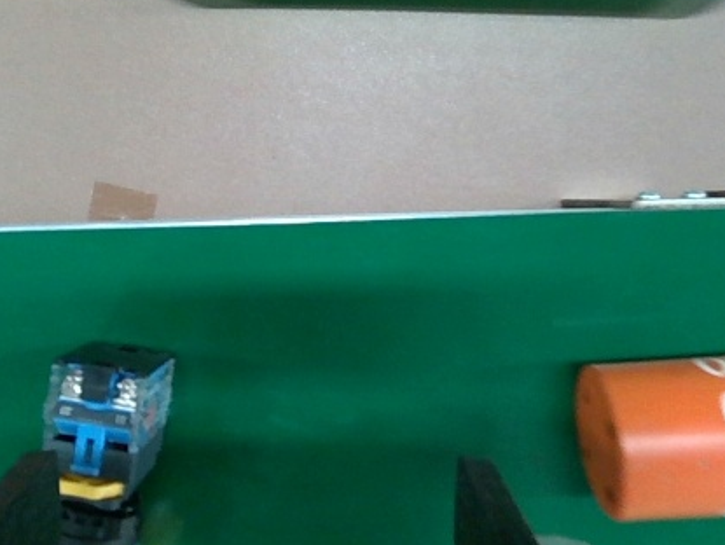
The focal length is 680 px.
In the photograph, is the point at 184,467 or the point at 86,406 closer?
the point at 86,406

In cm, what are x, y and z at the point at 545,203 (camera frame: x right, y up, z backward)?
(7.7, 2.9, -29.1)

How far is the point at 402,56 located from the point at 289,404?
0.498ft

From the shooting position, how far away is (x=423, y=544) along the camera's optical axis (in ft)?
0.764

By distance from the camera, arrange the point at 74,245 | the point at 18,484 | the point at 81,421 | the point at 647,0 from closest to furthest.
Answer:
the point at 18,484 → the point at 81,421 → the point at 74,245 → the point at 647,0

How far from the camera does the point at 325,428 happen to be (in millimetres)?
229

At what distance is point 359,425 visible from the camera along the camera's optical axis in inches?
9.00

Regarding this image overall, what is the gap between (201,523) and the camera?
23.2cm

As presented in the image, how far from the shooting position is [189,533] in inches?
9.13

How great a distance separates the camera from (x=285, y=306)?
0.735 ft

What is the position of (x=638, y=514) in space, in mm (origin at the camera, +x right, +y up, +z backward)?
(80, -70, -208)

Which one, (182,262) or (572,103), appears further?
(572,103)

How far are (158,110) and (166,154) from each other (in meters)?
0.019

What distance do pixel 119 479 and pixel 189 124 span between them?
0.507 feet

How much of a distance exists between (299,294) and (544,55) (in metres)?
0.150

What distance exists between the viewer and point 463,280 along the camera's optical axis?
0.733 ft

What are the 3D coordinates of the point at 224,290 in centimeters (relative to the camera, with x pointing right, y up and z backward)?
(-4.6, -0.6, -22.3)

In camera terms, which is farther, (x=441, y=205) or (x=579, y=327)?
(x=441, y=205)

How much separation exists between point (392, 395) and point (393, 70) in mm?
138

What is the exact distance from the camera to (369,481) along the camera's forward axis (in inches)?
9.08

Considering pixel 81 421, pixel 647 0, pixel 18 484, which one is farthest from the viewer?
pixel 647 0

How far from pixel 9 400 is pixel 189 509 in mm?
72

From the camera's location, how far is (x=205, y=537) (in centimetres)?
23.2
